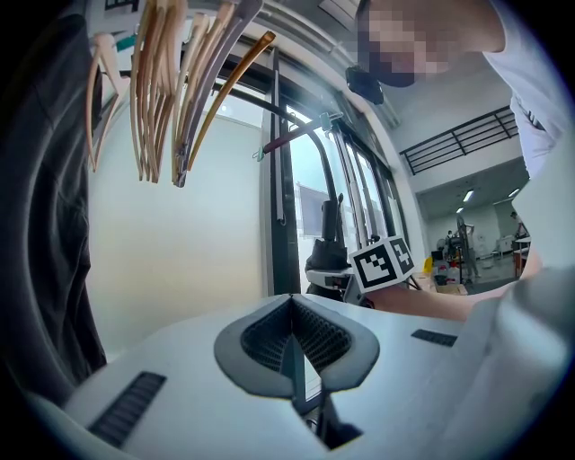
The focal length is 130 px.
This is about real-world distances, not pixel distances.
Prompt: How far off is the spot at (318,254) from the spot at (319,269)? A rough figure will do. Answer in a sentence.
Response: My estimate is 31 millimeters.

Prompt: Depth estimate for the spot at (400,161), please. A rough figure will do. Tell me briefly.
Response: Close to 2063 millimeters.

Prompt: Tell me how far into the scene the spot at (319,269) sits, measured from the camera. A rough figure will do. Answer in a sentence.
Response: It's roughly 279 millimeters from the lens.

